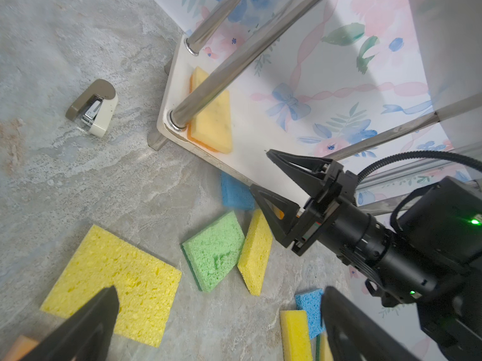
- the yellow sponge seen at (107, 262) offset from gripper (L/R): left 0.112m
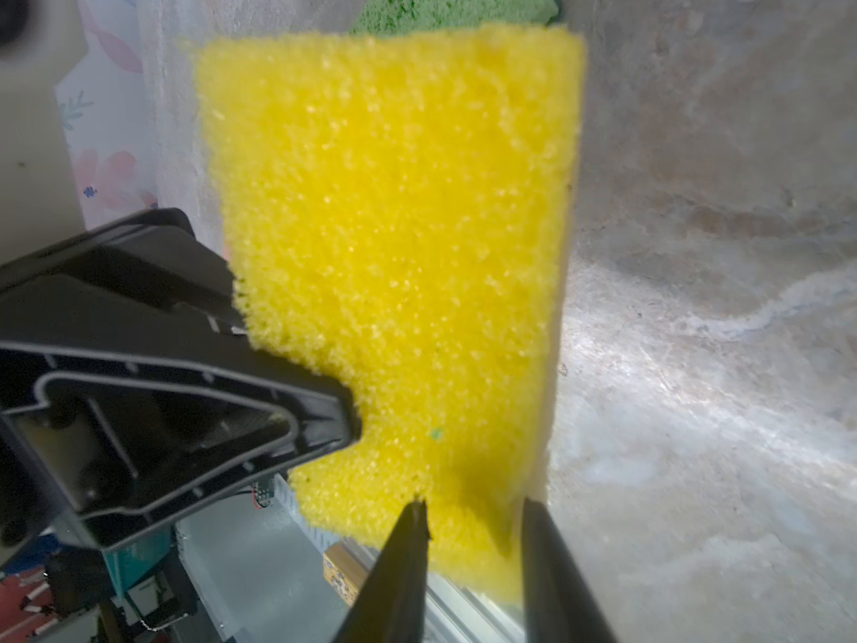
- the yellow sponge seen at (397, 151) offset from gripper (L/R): left 0.013m
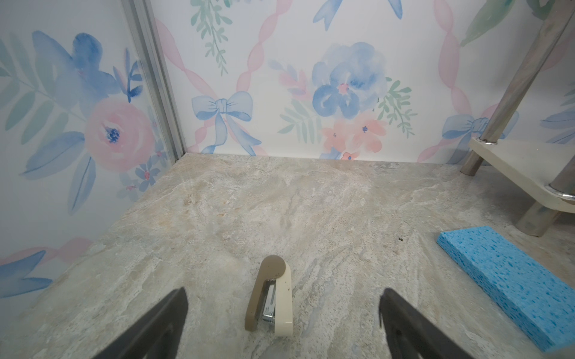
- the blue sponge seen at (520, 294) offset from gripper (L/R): right 0.238m
